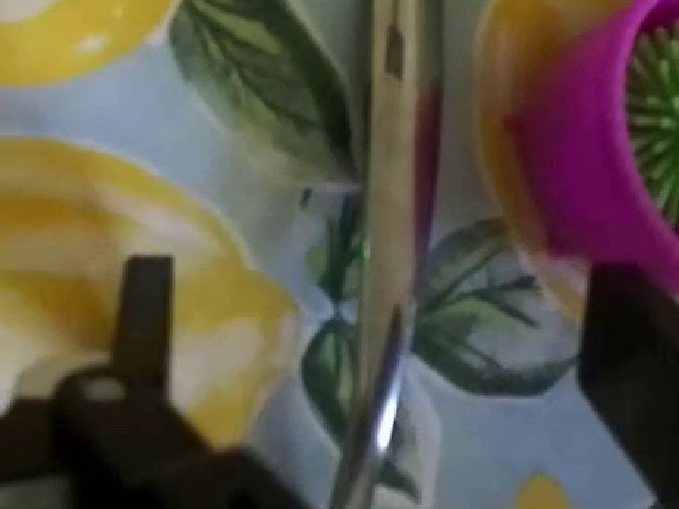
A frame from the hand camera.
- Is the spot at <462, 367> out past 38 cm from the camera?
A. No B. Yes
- A
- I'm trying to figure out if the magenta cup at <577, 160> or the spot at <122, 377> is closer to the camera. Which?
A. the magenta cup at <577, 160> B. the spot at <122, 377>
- B
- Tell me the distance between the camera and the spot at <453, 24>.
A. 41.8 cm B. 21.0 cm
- B
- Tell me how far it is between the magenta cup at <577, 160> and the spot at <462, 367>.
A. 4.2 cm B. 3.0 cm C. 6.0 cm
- A
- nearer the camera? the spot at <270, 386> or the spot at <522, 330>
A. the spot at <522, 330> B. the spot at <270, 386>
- B
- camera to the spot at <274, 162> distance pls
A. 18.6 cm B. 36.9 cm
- A
